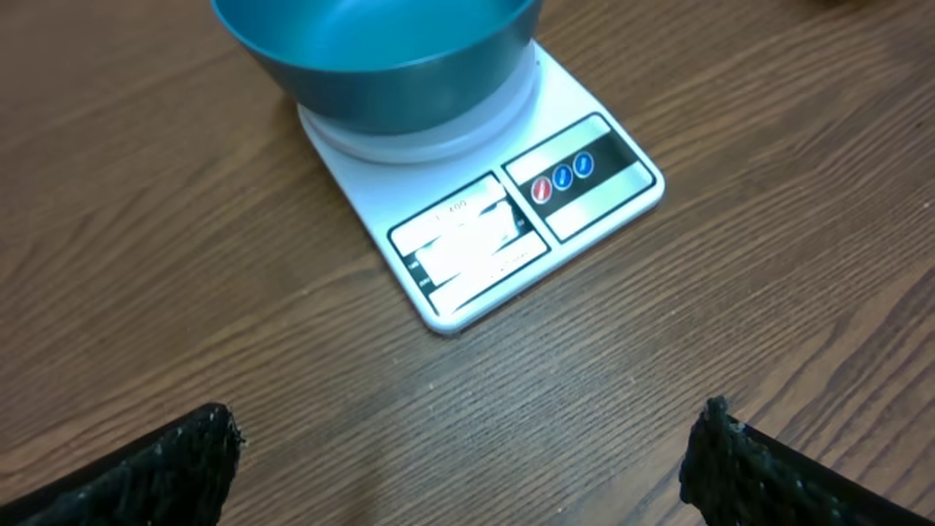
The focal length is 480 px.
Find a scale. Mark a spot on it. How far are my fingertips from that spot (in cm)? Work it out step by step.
Where the fingertips would meet: pixel (464, 432), depth ≈ 9.5 cm
Scale: pixel (485, 195), depth ≈ 25.4 cm
Ahead = object depth − fingertip depth = 25.4 − 9.5 = 15.9 cm
Right of the fingertips ≈ 1.0 cm
Down from the fingertips ≈ -7.1 cm
Distance = √(ahead² + right² + down²) = √(15.9² + 1.0² + (-7.1)²) = 17.4 cm
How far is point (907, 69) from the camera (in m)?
0.298
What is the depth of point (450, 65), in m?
0.196
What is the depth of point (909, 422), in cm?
21.4
